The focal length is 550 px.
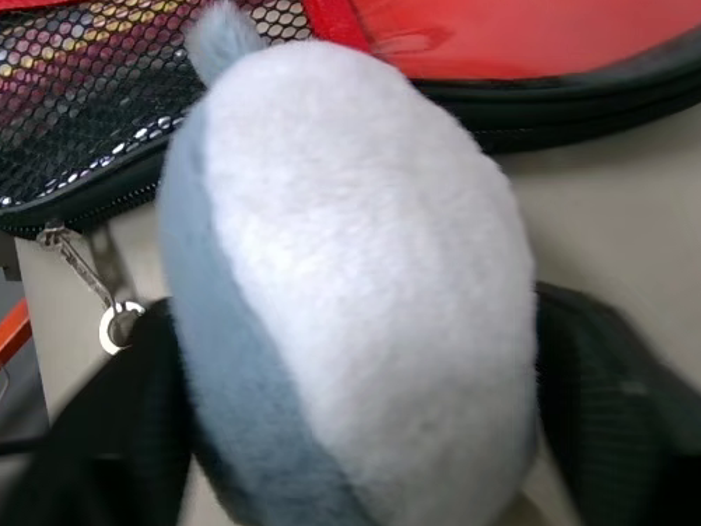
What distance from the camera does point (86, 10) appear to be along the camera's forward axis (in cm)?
14.6

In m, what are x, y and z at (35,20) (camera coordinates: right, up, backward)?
(-0.089, 0.069, -0.146)

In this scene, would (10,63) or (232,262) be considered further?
(10,63)

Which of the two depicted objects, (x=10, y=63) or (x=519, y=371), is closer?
(x=519, y=371)

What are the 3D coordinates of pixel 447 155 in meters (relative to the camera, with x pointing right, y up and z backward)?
(0.013, 0.014, -0.075)

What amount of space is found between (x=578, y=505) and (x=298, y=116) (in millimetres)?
65

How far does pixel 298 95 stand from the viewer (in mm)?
72

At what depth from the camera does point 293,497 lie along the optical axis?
6.6 centimetres

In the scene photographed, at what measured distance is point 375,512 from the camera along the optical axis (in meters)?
0.07

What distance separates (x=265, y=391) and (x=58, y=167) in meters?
0.10

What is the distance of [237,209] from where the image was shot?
6.5cm

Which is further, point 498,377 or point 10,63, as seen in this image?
point 10,63

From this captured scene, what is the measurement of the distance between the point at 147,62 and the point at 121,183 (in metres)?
0.03

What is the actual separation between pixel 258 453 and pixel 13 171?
11.5cm

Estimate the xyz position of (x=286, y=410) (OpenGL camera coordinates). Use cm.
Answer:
(-0.7, -1.7, -6.2)

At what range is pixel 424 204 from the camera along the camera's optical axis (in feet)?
0.23

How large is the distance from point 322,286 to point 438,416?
20 millimetres

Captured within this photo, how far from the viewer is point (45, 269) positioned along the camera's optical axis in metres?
0.15

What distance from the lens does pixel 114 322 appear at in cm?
13.9

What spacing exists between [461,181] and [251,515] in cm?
5.1

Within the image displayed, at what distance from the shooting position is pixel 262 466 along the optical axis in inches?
2.60
